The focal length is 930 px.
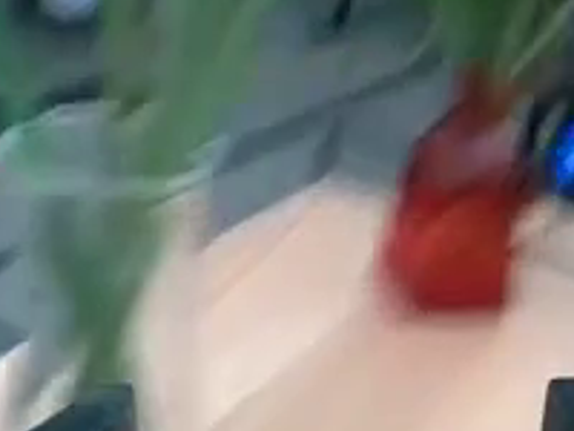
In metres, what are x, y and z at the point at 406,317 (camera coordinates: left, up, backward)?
(-0.053, -0.046, -0.418)

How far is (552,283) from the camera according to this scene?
467mm

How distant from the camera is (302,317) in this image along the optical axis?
1.334ft

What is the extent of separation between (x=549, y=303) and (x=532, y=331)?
34 millimetres

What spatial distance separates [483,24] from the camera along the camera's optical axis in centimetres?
39.4

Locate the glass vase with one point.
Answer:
(104, 311)

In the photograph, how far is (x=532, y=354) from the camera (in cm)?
40.4

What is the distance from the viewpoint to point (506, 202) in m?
0.42

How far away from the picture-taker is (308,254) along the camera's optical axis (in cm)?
46.3

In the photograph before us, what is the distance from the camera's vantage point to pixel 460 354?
396mm

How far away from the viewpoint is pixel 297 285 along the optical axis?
1.412ft

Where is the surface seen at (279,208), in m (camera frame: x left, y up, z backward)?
(0.004, 0.003, -0.506)
